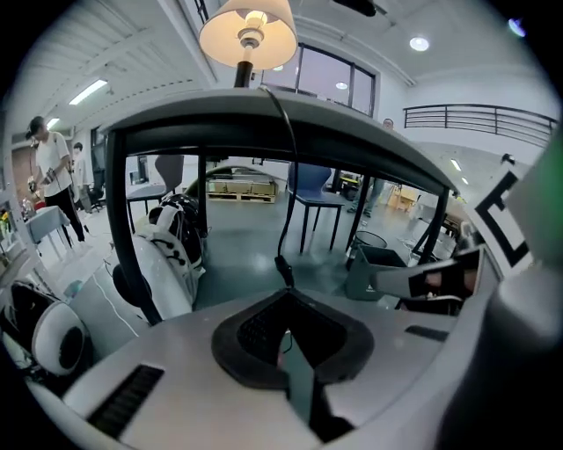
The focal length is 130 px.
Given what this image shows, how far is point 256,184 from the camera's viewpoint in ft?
6.859

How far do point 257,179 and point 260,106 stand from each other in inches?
84.28

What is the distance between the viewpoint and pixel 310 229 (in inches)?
58.66

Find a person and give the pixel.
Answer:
(52, 168)

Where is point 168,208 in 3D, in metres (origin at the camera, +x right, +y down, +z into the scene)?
(-0.544, -0.076, 0.509)

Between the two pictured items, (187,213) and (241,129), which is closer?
(241,129)

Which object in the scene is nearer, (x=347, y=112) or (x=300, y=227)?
(x=347, y=112)

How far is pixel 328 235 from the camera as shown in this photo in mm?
1399

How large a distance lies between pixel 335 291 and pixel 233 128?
2.957ft

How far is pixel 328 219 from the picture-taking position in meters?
1.858

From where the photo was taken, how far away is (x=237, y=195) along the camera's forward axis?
2106 mm

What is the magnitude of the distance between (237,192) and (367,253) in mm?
2002

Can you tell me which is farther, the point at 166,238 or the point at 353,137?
the point at 166,238

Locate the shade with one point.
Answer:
(279, 35)

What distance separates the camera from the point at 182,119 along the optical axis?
0.125 metres

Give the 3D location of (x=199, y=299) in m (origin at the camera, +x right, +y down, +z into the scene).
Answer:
(-0.454, 0.398, 0.586)

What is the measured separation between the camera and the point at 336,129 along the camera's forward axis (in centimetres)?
16.1

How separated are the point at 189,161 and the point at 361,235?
329.8cm

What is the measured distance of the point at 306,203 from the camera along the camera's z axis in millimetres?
938
